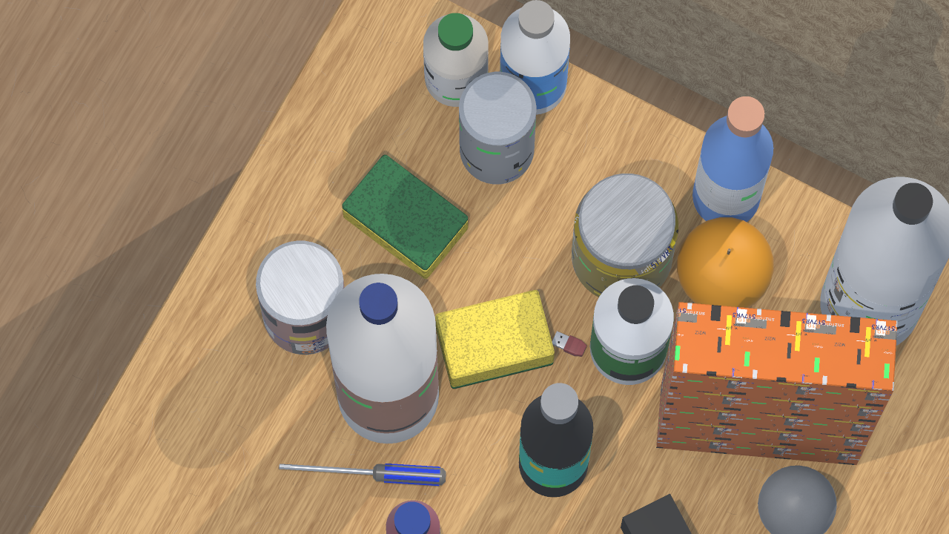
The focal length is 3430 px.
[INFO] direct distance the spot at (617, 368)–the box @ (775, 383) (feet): 0.8
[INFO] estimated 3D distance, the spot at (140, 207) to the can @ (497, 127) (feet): 3.6
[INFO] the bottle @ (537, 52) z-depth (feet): 9.6
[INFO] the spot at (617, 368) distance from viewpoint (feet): 9.6
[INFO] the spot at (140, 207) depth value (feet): 12.9
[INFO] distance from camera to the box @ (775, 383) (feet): 8.9
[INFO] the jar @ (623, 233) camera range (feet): 9.5
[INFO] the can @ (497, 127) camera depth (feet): 9.6
